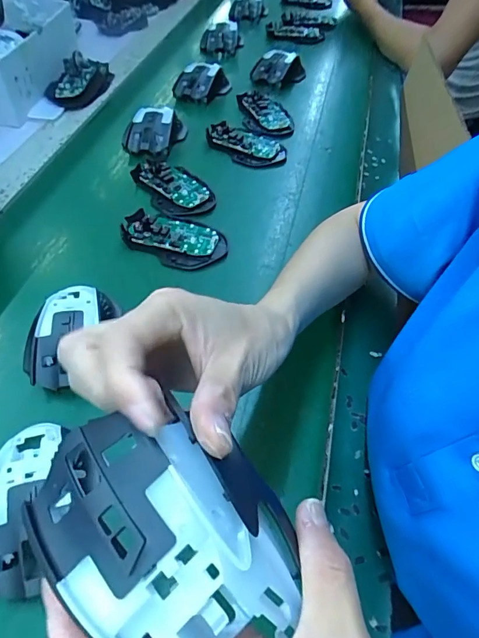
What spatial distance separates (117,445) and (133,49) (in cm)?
86.7

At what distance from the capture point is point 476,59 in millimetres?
914

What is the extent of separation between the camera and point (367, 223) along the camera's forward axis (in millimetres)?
371

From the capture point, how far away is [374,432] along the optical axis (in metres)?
0.31

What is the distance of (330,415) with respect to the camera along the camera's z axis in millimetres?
374

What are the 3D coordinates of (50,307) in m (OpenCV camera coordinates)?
(-0.165, -0.010, 0.387)

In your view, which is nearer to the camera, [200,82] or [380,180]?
[380,180]

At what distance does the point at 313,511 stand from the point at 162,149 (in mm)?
527

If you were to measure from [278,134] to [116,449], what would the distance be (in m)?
0.58

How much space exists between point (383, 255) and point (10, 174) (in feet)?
1.53

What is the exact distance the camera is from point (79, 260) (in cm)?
46.6

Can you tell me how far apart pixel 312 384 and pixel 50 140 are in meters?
0.50

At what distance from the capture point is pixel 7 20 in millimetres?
665

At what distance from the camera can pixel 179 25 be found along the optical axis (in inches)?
35.77

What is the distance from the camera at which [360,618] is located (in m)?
0.14

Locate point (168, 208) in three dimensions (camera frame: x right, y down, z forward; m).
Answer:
(-0.083, -0.130, 0.518)

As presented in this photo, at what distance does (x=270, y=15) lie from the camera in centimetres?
91.2

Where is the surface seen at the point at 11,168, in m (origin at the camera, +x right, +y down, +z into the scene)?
(-0.288, -0.190, 0.560)

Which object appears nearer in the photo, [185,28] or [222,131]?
[222,131]

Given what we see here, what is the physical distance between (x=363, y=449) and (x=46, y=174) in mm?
486

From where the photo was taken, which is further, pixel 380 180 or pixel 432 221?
pixel 380 180

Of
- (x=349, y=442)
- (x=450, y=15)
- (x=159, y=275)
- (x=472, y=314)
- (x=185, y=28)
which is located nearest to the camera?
(x=472, y=314)

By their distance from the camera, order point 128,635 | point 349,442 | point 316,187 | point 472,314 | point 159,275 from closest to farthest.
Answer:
point 128,635 → point 472,314 → point 349,442 → point 159,275 → point 316,187
